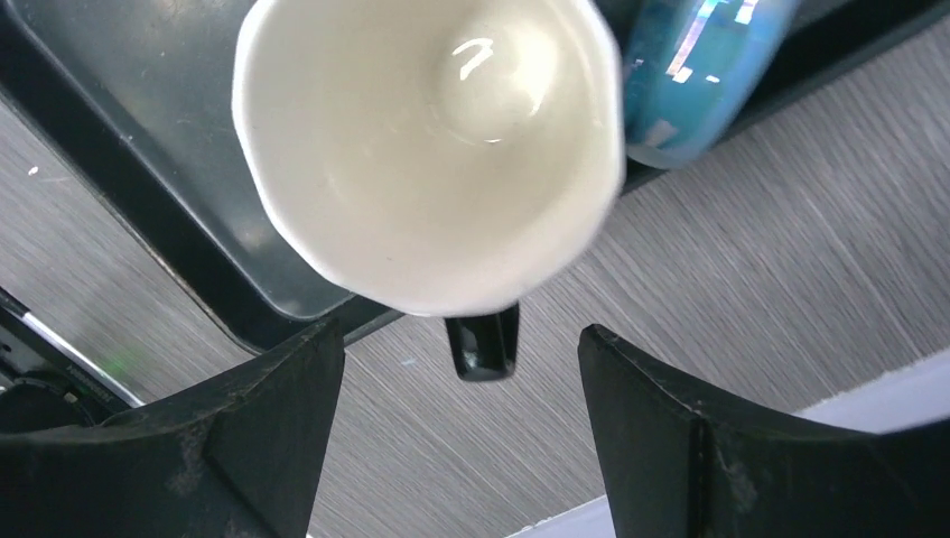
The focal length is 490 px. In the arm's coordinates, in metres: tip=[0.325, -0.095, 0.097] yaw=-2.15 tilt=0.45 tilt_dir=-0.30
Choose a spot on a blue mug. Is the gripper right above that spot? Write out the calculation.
Blue mug: pixel (704, 42)
Where the gripper would land: (459, 333)
Offset right in the picture ≈ 0.050 m
Offset up in the picture ≈ 0.082 m
Picture right, in the arm's axes = (cos(yaw), sin(yaw)) = (cos(-2.15), sin(-2.15)) = (-0.547, -0.837)
Picture up, in the arm's axes = (-sin(yaw), cos(yaw)) = (0.837, -0.547)
Move = offset right · picture right + offset up · picture up = 0.050 · (-0.547, -0.837) + 0.082 · (0.837, -0.547) = (0.041, -0.087) m
New position = tip + move = (0.325, -0.095) + (0.041, -0.087) = (0.366, -0.182) m
Distance to move = √(0.041² + (-0.087)²) = 0.096 m
Lined up (within 0.02 m)? 0.096 ≥ 0.02, so no
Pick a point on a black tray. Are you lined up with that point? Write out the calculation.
Black tray: pixel (117, 64)
Where the gripper would land: (459, 333)
Offset right in the picture ≈ -0.175 m
Offset up in the picture ≈ 0.074 m
Picture right, in the arm's axes = (cos(yaw), sin(yaw)) = (cos(-2.15), sin(-2.15)) = (-0.547, -0.837)
Picture up, in the arm's axes = (-sin(yaw), cos(yaw)) = (0.837, -0.547)
Move = offset right · picture right + offset up · picture up = -0.175 · (-0.547, -0.837) + 0.074 · (0.837, -0.547) = (0.158, 0.106) m
New position = tip + move = (0.325, -0.095) + (0.158, 0.106) = (0.483, 0.011) m
Distance to move = √(0.158² + 0.106²) = 0.190 m
Lined up (within 0.02 m)? 0.190 ≥ 0.02, so no
